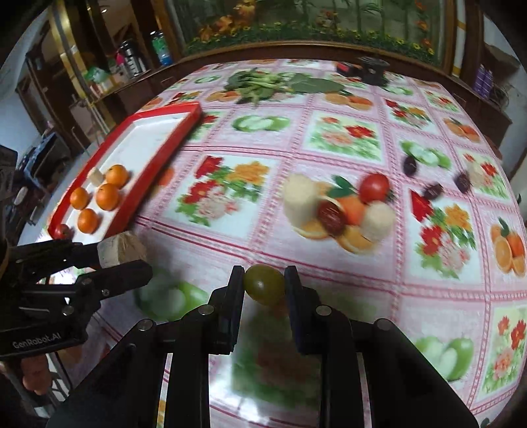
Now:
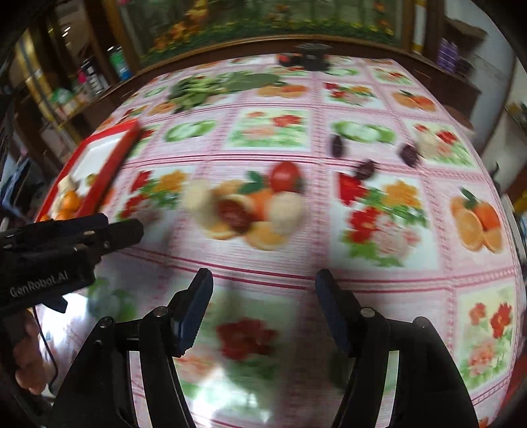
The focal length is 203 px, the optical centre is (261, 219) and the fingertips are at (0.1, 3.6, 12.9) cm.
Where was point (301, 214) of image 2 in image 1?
[390, 224]
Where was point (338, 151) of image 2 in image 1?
[411, 170]
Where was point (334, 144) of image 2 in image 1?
[407, 163]
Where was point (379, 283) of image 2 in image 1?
[442, 291]
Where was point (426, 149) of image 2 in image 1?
[475, 179]
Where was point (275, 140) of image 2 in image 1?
[353, 149]
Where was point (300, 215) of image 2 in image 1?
[390, 225]
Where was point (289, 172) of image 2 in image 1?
[381, 183]
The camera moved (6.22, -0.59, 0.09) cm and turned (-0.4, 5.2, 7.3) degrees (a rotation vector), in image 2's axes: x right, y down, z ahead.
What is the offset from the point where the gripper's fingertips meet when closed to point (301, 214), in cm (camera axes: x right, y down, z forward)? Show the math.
Match in image 1: (390, 224)
Lens distortion: too large to triangulate
Estimated depth: about 14.6 cm
Right of the camera = (x - centre x) * depth / focal length = (301 - 261) * 14.6 / 203 = 2.9 cm
Down from the camera = (y - centre y) * depth / focal length = (214 - 219) * 14.6 / 203 = -0.4 cm
From the fingertips = (right, down, depth) - fingertips = (2.9, -0.4, 14.6) - (0.1, 3.6, 12.9) = (2.8, -4.0, 1.7) cm
Between the fingers? no
